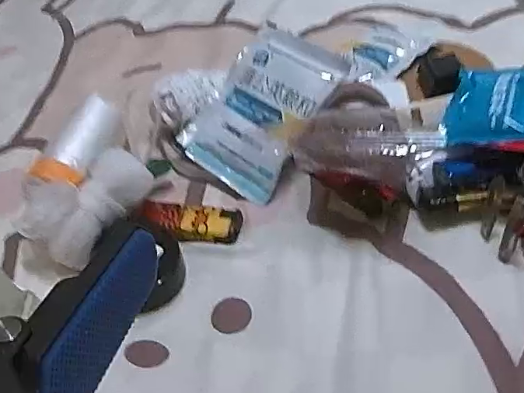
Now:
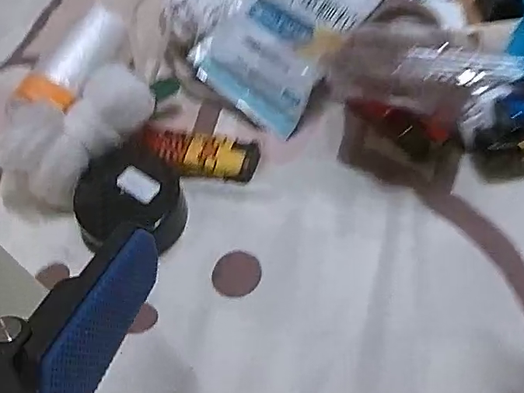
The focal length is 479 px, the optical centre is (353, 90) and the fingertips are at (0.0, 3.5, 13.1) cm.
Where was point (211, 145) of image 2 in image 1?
[202, 214]
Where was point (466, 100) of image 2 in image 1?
[409, 166]
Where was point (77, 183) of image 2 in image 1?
[92, 249]
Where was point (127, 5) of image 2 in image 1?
[118, 94]
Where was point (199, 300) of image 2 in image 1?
[201, 337]
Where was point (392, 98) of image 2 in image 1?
[348, 169]
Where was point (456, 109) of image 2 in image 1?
[402, 174]
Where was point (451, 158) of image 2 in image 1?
[400, 213]
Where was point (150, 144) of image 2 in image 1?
[151, 215]
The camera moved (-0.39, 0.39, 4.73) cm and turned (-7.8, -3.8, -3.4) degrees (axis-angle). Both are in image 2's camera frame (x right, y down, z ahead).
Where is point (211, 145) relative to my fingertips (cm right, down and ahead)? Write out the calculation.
Same point in image 1: (202, 214)
Lens distortion: too large to triangulate
Depth by eye ≈ 21.0 cm
Right of the camera ≈ -6.5 cm
Down from the camera ≈ 2.5 cm
Offset = (right, down, depth) − fingertips = (-6.5, 2.5, 21.0) − (0.0, 3.5, 13.1) = (-6.5, -1.0, 7.9) cm
Between the fingers? no
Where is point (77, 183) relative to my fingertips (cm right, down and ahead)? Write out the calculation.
Same point in image 1: (92, 249)
Lens distortion: too large to triangulate
Depth by eye ≈ 18.0 cm
Right of the camera ≈ -12.0 cm
Down from the camera ≈ 4.1 cm
Offset = (right, down, depth) − fingertips = (-12.0, 4.1, 18.0) − (0.0, 3.5, 13.1) = (-12.0, 0.6, 4.9) cm
Between the fingers? no
